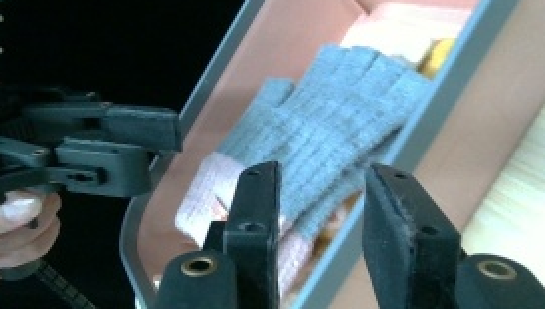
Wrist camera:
shallower of the pink cuff seen at <207, 194> and point <514, 276> ... point <514, 276>
point <438, 200> vs point <164, 146> closest ... point <438, 200>
lens-to-point <144, 258> distance (cm) ... 31.2
nearest to cam (point <193, 62>|point <299, 134>) ... point <299, 134>
measured depth of point <36, 154> (cm) ... 19.0
